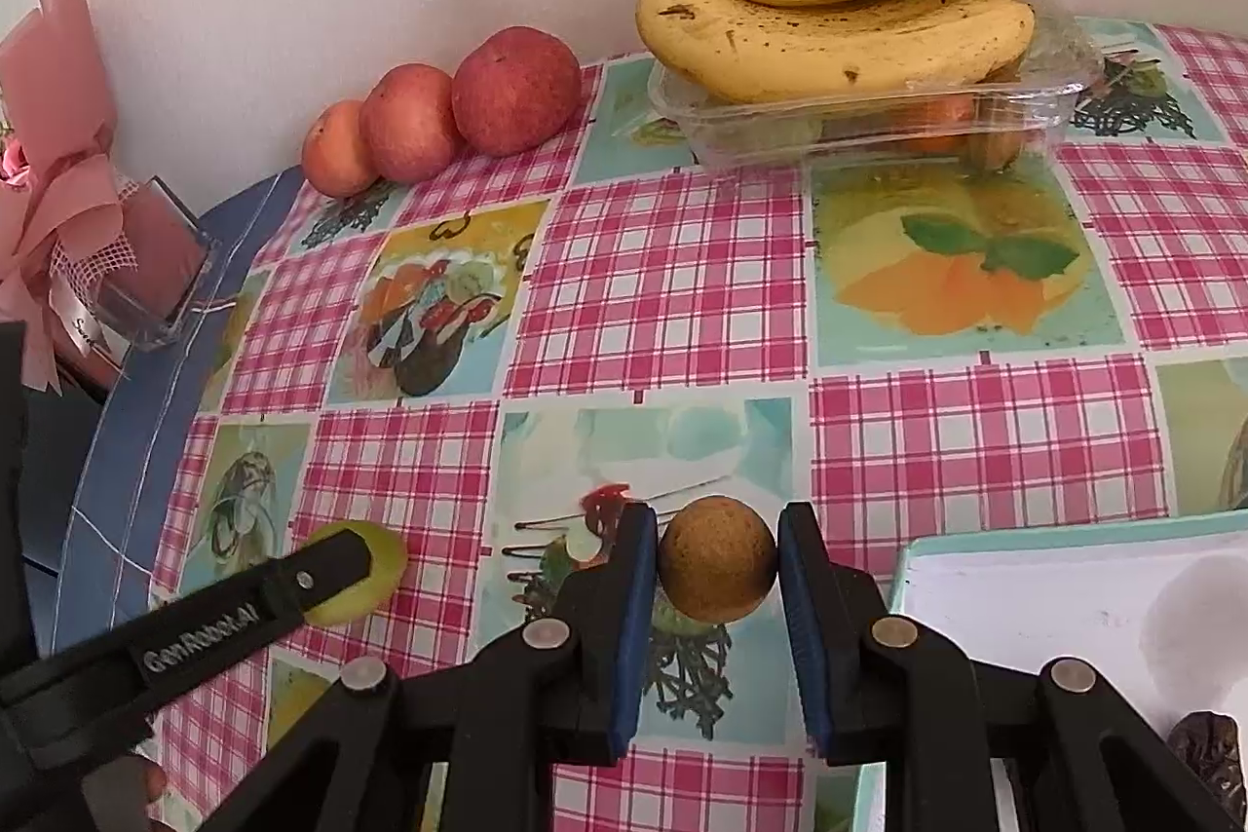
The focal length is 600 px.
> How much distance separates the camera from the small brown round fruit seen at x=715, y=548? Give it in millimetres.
It's about 112 millimetres away.
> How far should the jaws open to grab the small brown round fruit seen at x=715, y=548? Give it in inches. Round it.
About 1 inch across.
